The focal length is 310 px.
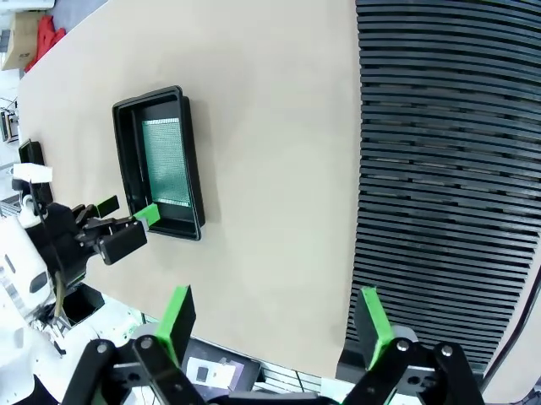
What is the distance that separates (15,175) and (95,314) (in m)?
0.77

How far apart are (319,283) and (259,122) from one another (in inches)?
7.65

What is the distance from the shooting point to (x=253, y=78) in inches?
11.74

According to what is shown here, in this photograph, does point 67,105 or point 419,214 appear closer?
point 419,214

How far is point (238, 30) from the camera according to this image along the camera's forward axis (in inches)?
11.24

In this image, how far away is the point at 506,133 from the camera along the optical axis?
0.604 feet

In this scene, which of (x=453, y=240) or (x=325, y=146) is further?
(x=325, y=146)

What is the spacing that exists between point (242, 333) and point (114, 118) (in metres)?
0.37

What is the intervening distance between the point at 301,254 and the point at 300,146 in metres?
0.12

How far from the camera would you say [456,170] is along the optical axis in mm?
216

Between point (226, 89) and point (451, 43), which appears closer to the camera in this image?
point (451, 43)

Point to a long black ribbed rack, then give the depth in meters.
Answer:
[447,169], 0.220 meters

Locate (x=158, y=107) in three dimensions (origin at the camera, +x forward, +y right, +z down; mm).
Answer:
(372, -149, -139)

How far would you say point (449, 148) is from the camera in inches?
8.43

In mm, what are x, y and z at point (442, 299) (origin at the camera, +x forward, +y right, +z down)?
(255, 169, 86)

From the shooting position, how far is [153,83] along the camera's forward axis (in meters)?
0.36

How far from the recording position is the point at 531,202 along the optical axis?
18.8cm

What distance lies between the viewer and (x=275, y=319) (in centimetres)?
39.9
